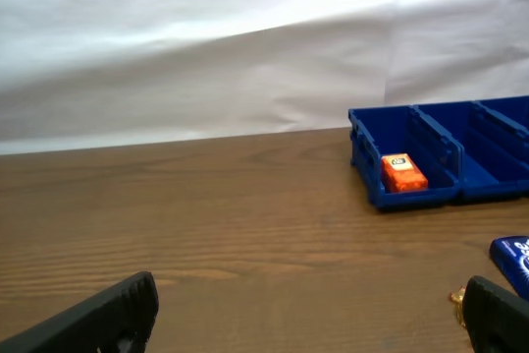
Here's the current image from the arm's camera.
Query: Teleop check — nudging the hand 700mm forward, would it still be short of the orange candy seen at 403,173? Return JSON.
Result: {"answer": false}
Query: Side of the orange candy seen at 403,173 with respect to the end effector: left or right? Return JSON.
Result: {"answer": "right"}
